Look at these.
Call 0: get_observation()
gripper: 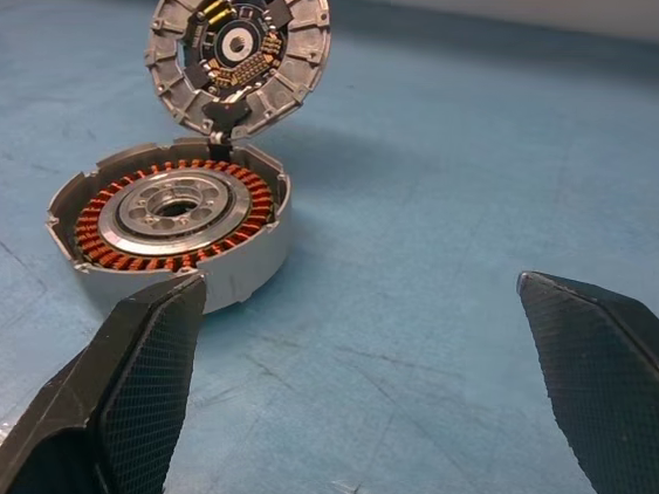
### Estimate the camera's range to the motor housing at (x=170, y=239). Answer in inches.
6.9in

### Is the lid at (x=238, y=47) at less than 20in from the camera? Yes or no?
yes

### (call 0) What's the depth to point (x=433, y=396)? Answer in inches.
6.3in

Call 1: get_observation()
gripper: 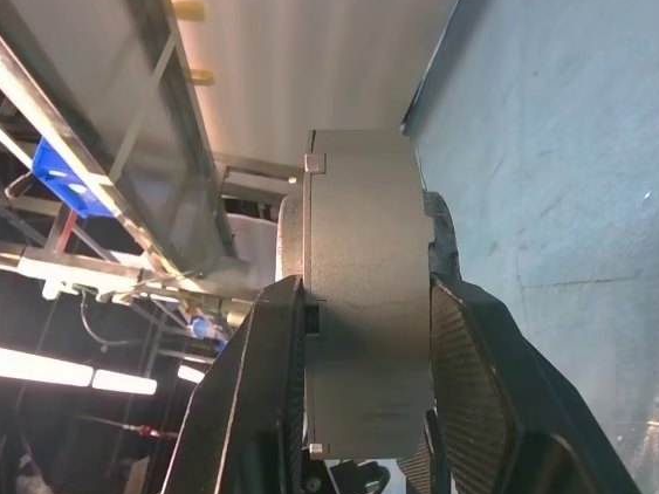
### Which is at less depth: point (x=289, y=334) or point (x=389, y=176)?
point (x=289, y=334)

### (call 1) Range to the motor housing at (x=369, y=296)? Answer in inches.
3.6in

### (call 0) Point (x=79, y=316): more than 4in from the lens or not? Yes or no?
yes

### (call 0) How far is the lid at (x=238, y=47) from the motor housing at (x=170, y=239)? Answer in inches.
4.3in

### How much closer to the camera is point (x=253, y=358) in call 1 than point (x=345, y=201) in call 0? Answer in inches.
6.6in

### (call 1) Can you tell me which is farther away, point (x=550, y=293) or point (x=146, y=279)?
point (x=146, y=279)

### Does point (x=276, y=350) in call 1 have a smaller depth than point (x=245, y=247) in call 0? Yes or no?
yes

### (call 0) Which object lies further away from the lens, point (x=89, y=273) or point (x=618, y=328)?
point (x=89, y=273)

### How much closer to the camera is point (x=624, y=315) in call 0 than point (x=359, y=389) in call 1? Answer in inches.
0.8in

